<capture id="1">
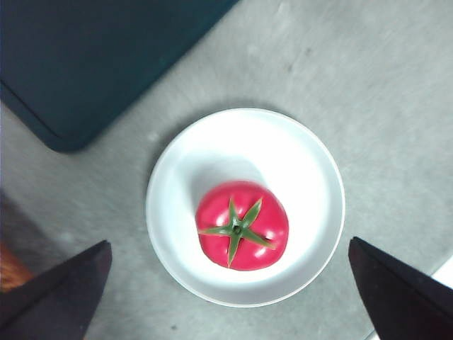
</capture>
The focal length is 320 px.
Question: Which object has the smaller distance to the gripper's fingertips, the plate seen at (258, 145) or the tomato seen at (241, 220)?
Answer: The tomato

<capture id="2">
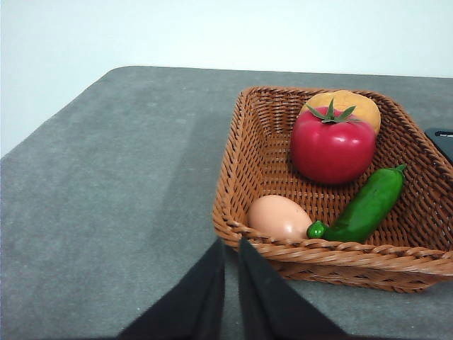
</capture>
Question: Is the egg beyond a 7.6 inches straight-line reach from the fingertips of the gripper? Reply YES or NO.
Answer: NO

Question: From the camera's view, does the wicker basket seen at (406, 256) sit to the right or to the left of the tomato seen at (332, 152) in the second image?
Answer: Right

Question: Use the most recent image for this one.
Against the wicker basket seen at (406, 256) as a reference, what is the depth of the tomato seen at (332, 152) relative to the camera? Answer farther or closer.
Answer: Farther

